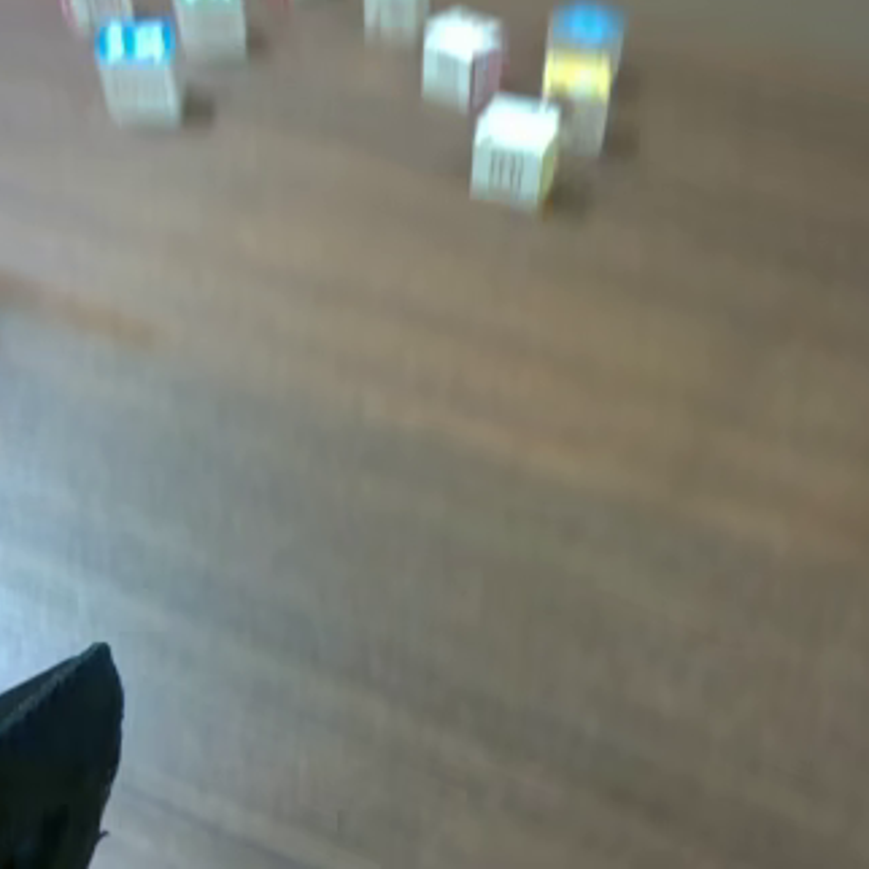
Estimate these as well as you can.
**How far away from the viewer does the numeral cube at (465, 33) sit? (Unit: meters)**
The depth is 0.427 m.

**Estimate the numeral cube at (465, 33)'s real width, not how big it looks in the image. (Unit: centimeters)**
That'd be about 3.9 cm.

